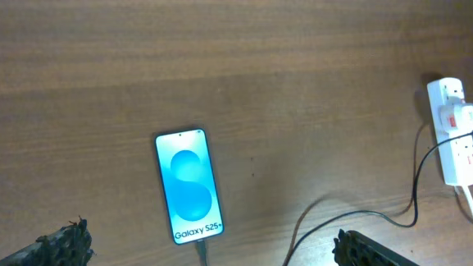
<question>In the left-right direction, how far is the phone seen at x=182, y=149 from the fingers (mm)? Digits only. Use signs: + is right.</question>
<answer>-52</answer>
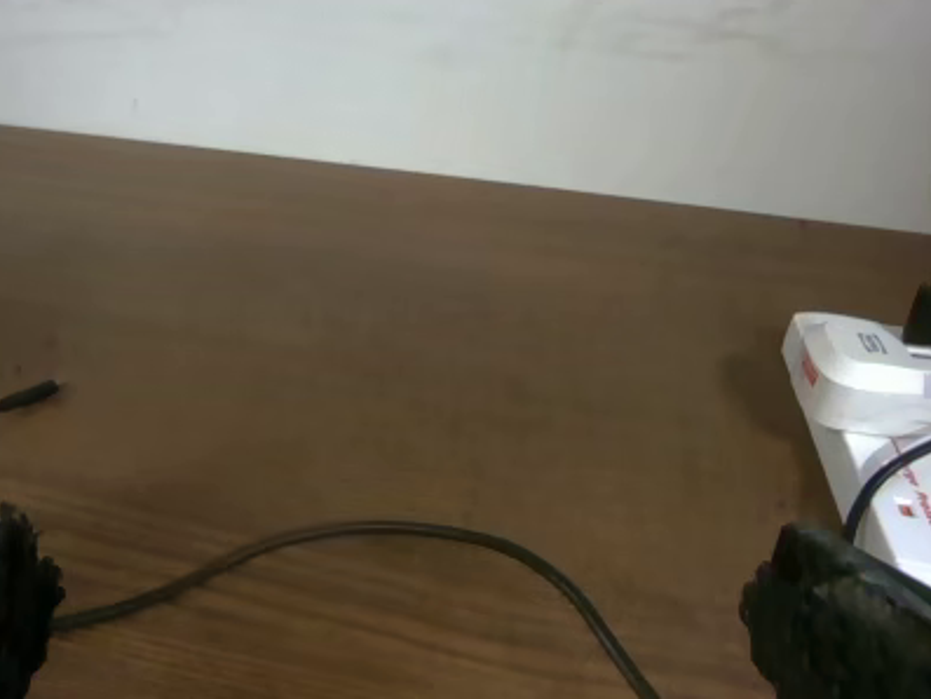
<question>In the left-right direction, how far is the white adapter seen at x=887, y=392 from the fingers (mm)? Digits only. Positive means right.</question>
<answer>202</answer>
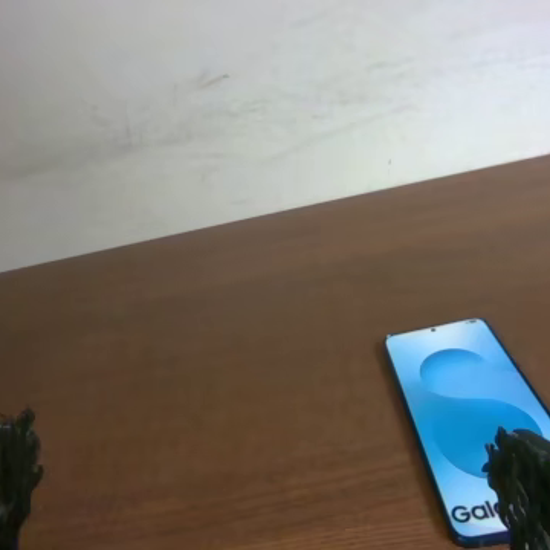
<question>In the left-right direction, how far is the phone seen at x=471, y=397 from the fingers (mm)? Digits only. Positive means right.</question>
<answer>120</answer>
